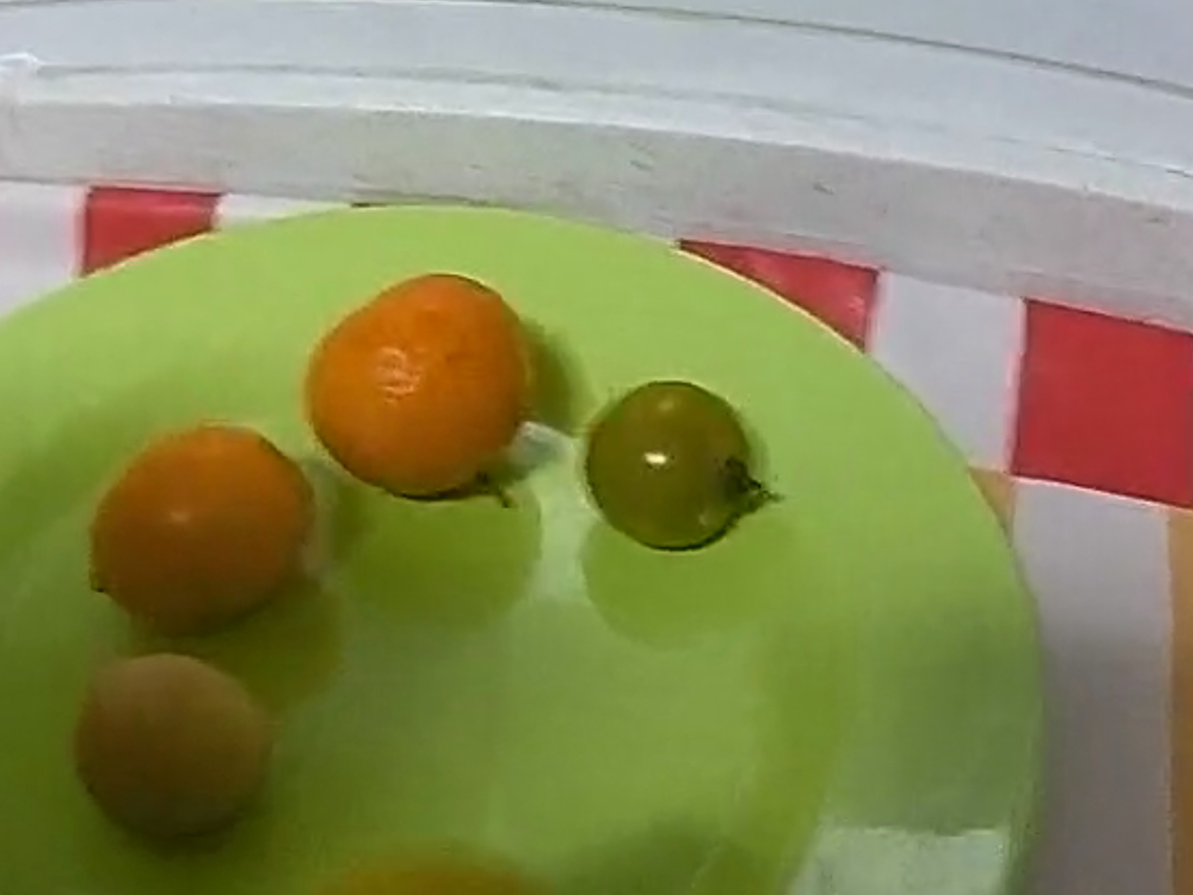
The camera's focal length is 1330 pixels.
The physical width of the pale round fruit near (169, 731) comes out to 1.1 inches.
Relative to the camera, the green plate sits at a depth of 7.8 inches.
